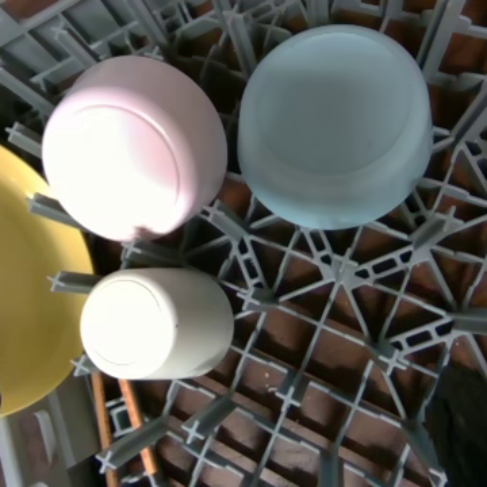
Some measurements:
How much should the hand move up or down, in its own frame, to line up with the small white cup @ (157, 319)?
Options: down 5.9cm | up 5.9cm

down 5.9cm

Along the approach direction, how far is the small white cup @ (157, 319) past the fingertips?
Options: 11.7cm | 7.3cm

11.7cm

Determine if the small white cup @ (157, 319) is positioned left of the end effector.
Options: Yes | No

Yes

